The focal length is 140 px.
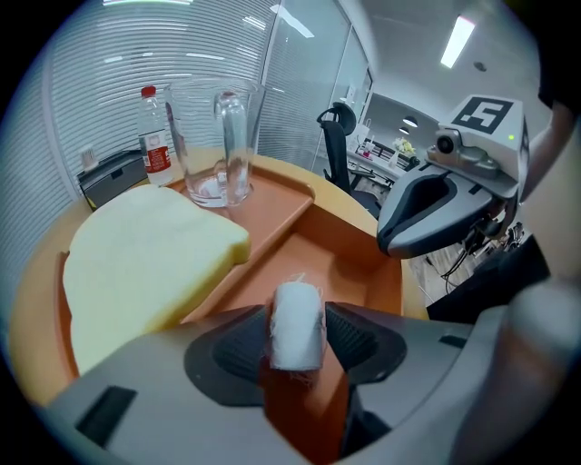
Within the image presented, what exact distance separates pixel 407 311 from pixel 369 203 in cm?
98.2

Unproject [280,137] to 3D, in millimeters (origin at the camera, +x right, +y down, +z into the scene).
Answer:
(-116, -847, 1041)

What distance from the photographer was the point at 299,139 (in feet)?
4.119

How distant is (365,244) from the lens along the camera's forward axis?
0.162m

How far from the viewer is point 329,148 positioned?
2.194 feet

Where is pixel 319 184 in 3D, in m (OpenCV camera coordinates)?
(0.075, -0.145, 0.380)

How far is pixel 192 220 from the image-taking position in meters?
0.071

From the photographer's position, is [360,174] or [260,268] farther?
[360,174]

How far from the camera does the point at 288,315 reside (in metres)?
0.085

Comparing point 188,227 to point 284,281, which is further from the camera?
point 284,281

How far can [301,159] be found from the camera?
1526 millimetres

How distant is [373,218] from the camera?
306 millimetres

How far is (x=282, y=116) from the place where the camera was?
2.977 ft

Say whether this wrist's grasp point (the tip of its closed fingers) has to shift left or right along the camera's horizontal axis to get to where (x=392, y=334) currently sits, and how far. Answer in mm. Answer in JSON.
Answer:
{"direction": "right", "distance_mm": 32}

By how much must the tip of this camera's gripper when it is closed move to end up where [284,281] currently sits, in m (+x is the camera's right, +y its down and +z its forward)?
(-0.018, 0.000, 0.037)

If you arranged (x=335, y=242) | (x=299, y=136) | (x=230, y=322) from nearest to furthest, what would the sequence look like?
(x=230, y=322), (x=335, y=242), (x=299, y=136)

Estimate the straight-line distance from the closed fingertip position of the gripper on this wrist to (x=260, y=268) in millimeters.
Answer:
62

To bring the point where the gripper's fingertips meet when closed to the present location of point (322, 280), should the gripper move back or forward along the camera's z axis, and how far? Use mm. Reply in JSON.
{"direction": "forward", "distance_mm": 49}

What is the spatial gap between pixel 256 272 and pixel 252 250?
63 mm

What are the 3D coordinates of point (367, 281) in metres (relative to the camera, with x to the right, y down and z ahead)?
(0.099, 0.064, 0.166)

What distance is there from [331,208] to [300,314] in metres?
0.252

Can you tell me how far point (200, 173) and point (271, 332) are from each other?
13.0 cm

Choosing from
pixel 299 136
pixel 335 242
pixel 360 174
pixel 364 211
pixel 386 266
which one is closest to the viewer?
pixel 386 266

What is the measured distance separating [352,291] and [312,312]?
9.1cm

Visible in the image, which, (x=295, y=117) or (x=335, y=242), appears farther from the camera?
(x=295, y=117)

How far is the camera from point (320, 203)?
29.9 centimetres

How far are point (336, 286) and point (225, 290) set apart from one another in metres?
0.129
